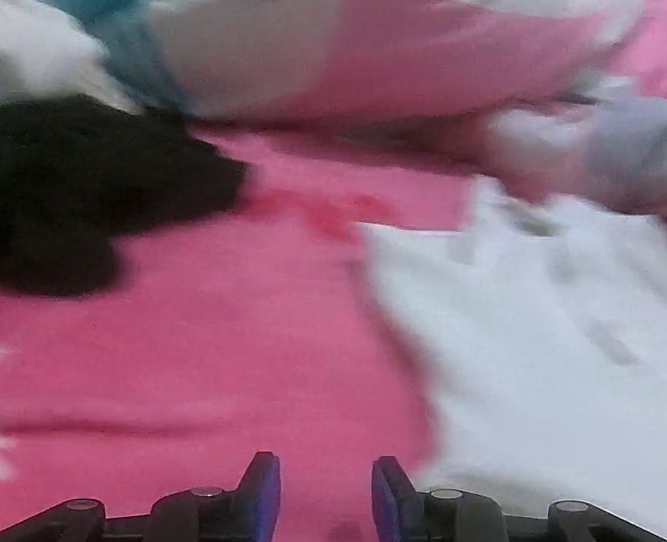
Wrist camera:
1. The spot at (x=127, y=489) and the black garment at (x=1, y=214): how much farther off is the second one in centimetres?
It's 7.5 centimeters farther away.
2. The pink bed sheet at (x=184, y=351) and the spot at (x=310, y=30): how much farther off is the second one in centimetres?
It's 22.2 centimeters farther away.
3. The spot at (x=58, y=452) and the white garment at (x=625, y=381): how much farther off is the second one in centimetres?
It's 10.3 centimeters farther away.
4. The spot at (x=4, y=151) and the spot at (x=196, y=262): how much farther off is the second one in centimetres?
It's 5.4 centimeters farther away.
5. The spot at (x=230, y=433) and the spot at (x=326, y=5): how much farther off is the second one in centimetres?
It's 24.5 centimeters farther away.
